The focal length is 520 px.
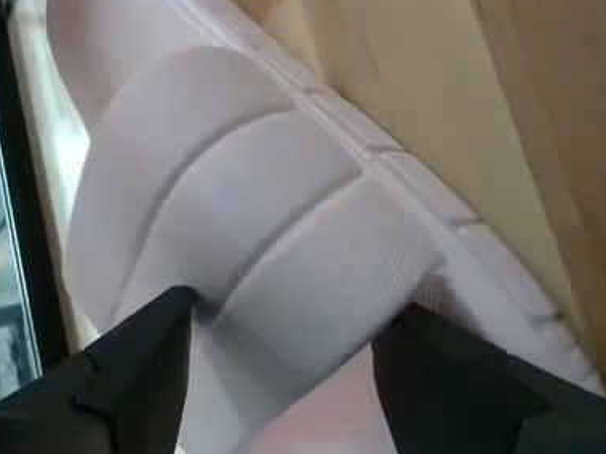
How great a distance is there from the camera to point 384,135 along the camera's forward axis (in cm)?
13.4

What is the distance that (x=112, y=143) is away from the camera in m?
0.135

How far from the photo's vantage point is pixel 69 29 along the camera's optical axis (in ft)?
0.649

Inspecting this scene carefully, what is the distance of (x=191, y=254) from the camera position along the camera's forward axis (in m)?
0.119

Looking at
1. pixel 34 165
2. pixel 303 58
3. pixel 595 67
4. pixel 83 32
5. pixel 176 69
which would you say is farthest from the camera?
pixel 34 165

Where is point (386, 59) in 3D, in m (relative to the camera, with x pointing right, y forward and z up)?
(0.021, 0.135, 0.043)

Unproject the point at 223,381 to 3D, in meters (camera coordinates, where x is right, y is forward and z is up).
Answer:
(-0.018, 0.116, -0.035)

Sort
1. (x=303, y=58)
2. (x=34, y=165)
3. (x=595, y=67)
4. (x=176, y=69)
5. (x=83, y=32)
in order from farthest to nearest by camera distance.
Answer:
(x=34, y=165) > (x=83, y=32) > (x=303, y=58) > (x=176, y=69) > (x=595, y=67)

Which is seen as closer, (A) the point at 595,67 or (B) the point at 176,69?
(A) the point at 595,67

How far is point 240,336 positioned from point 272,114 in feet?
0.178

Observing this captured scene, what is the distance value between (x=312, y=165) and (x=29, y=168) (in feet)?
1.078

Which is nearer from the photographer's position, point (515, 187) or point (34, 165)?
point (515, 187)

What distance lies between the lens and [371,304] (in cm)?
10.2

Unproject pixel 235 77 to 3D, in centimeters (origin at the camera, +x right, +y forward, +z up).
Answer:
(-1.8, 13.5, 3.9)

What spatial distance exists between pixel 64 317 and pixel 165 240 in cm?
26.2

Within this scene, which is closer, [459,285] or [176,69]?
[459,285]

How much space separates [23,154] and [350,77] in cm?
32.0

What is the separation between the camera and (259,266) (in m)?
0.108

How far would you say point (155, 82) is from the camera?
0.437 ft

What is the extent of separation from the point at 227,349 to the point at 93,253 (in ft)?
0.191

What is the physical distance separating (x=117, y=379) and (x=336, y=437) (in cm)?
9.9

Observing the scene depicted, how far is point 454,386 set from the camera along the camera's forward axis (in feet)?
0.243

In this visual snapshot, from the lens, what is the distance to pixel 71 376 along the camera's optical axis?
64 mm
